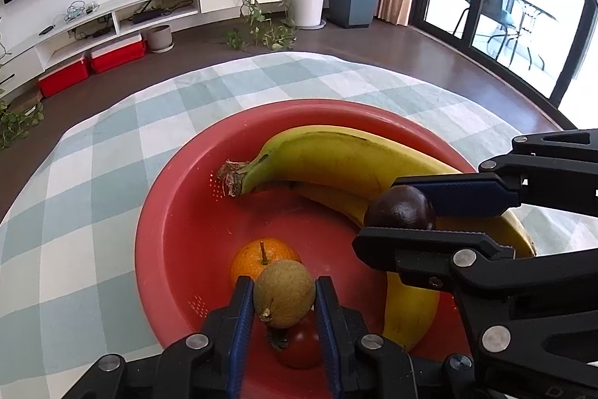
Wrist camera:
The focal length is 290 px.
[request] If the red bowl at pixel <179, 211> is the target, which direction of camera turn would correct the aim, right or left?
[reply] Left.
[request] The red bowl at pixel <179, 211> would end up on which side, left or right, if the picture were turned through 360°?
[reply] Left.
